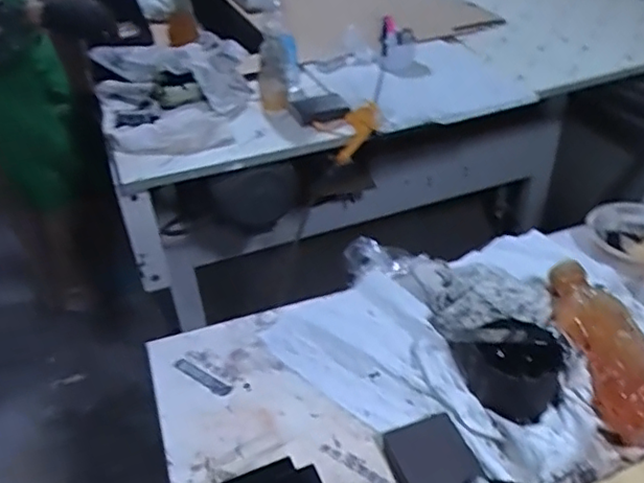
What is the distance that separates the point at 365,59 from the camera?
1.444m

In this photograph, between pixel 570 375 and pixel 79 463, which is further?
pixel 79 463

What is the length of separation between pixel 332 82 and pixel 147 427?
105.9cm

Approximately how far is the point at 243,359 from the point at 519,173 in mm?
1502

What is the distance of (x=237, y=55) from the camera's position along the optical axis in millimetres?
1447

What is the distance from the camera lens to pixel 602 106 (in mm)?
1721

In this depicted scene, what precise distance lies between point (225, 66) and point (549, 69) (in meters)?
0.721

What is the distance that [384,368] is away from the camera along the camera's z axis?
69.3 centimetres

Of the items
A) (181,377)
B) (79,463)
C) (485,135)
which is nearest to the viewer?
(181,377)

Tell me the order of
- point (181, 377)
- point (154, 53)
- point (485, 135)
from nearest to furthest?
1. point (181, 377)
2. point (154, 53)
3. point (485, 135)

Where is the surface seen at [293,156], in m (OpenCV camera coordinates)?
(-0.053, -0.158, 1.147)

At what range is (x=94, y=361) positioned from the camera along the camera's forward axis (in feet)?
6.236

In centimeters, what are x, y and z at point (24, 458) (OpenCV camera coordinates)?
(-77.7, 56.7, 162.0)

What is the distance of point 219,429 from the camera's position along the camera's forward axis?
64.1cm

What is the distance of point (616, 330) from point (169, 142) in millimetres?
817

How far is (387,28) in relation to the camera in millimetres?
1366

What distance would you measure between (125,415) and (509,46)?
1.397 m

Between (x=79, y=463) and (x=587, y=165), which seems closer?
(x=79, y=463)

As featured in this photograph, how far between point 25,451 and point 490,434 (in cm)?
144.2

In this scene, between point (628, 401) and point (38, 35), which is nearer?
point (628, 401)

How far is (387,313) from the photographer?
0.758 meters

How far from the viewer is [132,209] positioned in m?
1.117

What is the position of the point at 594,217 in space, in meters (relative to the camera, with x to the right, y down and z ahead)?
(0.375, -0.032, 0.854)
